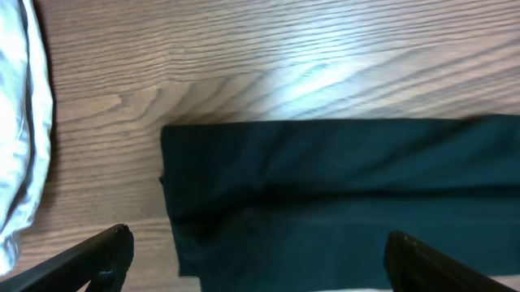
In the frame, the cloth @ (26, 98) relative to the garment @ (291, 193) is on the left.
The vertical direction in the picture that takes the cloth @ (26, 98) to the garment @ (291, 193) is down.
